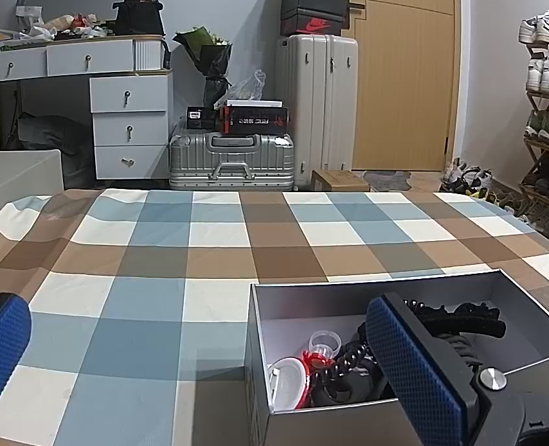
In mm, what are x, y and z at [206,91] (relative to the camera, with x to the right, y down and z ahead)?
(-330, -661, 1897)

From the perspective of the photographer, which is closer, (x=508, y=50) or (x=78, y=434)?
(x=78, y=434)

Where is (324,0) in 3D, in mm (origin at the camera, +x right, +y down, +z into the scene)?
(266, -993, 1592)

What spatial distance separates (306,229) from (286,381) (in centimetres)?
27.2

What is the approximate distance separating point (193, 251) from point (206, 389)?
190 millimetres

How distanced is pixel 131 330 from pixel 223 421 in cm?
10.7

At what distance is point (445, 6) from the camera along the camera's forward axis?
2064 millimetres

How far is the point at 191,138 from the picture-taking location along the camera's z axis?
1.429 m

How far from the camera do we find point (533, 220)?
4.953 feet

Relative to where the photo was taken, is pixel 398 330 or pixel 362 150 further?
pixel 362 150

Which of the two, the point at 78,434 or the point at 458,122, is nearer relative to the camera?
the point at 78,434

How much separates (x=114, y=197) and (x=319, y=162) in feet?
4.375

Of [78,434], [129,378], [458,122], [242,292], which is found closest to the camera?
[78,434]

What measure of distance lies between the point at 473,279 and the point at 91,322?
0.278 m

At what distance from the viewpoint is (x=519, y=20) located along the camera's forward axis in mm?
1671

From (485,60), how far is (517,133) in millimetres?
525

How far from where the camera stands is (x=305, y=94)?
162.1cm

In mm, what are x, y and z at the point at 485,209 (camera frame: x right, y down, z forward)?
(336, -13, 562)

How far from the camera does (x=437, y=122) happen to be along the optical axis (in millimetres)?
2352

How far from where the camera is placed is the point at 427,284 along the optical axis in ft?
0.803

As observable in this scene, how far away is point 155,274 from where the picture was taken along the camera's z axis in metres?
0.346

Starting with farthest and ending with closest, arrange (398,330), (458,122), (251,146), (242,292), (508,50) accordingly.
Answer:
(458,122), (508,50), (251,146), (242,292), (398,330)

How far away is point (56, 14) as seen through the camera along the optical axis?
163.2cm
